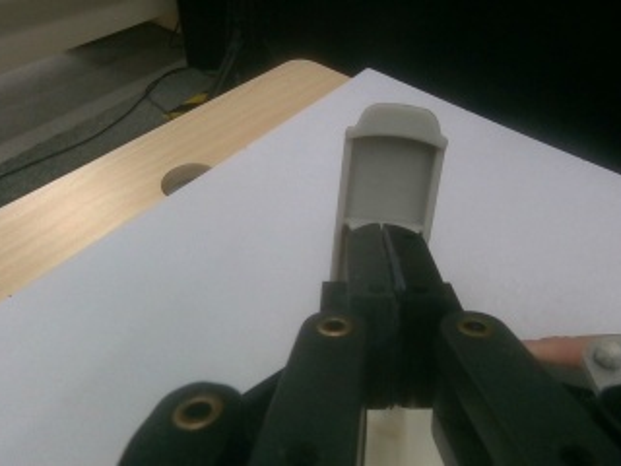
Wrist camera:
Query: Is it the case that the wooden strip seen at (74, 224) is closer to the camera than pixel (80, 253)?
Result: No.
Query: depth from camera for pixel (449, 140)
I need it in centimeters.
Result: Its depth is about 40 centimeters.
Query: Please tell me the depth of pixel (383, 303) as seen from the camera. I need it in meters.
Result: It's 0.08 meters away.
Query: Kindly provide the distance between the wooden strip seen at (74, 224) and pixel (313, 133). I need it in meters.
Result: Around 0.21 meters.
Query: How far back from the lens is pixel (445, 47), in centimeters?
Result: I'd say 49 centimeters.
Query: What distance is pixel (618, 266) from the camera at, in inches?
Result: Pixel (618, 266) sits about 12 inches away.
